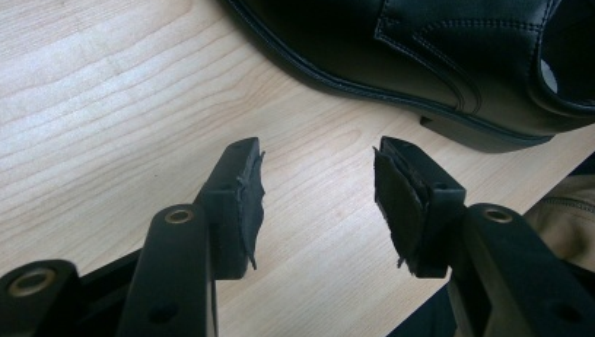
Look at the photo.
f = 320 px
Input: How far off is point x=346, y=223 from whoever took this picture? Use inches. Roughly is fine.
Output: approximately 8 in
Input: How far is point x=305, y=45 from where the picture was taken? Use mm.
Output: approximately 183 mm
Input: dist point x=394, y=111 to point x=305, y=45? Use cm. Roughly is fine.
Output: approximately 8 cm
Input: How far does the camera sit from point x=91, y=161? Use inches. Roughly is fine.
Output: approximately 7 in
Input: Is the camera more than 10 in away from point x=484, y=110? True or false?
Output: false
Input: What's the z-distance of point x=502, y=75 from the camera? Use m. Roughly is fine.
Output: approximately 0.16 m
